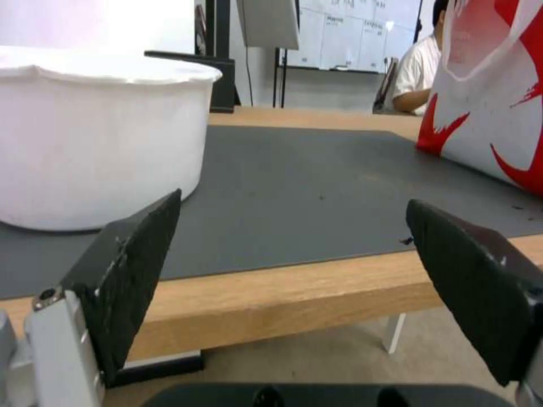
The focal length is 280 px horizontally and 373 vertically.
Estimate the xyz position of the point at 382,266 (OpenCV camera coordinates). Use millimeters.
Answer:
(101, 41, 247)

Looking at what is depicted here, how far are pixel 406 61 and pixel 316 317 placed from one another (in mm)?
2172

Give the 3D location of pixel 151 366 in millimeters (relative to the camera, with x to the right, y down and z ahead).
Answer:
(-453, 459, 1044)

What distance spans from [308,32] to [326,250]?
9.455ft

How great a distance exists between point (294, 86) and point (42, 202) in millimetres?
3034

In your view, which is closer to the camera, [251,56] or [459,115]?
[459,115]

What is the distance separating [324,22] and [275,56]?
0.60m

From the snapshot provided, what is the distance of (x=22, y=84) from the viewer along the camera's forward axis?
7.13 inches

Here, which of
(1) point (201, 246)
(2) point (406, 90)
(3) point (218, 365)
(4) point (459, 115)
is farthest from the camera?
(2) point (406, 90)

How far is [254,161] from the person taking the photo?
41.7cm

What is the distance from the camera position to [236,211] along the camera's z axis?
0.964 feet

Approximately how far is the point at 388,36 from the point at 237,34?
1667 millimetres

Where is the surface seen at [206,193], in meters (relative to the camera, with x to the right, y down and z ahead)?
(-0.074, -0.011, 0.320)

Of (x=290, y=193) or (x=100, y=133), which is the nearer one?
(x=100, y=133)

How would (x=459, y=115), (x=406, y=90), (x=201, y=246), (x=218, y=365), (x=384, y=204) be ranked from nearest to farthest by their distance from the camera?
(x=201, y=246) → (x=384, y=204) → (x=459, y=115) → (x=218, y=365) → (x=406, y=90)

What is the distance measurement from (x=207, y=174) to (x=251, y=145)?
0.14 m

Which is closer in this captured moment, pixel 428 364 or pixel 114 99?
pixel 114 99

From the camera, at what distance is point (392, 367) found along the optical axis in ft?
3.92

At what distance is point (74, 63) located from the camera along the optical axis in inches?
13.16

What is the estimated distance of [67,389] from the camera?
0.189 ft

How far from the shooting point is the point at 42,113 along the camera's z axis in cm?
19.2

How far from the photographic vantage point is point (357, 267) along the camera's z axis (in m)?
0.24

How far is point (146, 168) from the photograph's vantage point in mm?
241
